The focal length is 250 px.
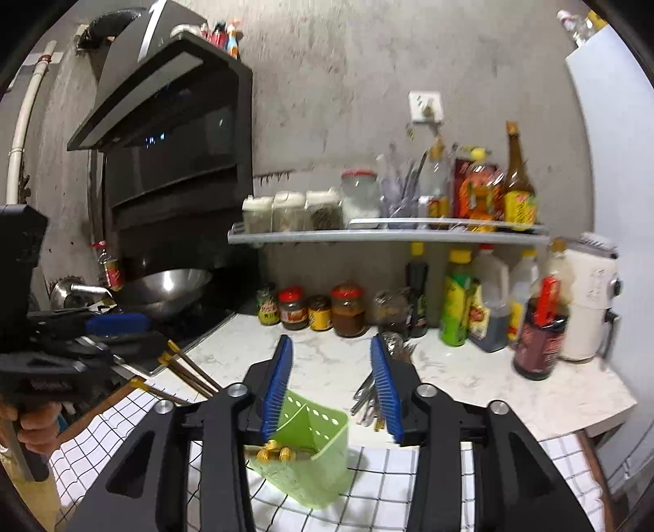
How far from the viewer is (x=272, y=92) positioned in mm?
597

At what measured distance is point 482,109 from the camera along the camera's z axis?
1.514 ft

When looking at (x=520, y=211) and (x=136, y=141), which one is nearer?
(x=520, y=211)

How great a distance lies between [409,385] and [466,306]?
0.55m

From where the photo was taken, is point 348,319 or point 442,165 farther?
point 348,319

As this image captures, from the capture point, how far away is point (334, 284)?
2.347 feet

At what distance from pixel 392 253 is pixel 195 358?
0.59 meters

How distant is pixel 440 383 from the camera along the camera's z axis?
0.45 meters

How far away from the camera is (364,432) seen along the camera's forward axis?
35.3cm

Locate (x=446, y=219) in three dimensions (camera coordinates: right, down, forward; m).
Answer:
(0.249, -0.129, 0.488)

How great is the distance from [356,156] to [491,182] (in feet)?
1.14

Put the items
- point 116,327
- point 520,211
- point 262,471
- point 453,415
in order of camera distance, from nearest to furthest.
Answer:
1. point 453,415
2. point 116,327
3. point 262,471
4. point 520,211

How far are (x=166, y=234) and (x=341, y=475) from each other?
0.96 metres

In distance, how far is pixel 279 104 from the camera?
0.60 meters

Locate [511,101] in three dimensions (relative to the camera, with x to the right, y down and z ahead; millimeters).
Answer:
(498, -489, 421)

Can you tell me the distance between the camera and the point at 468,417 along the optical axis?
0.202ft

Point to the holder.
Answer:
(310,450)

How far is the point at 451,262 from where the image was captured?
0.56m
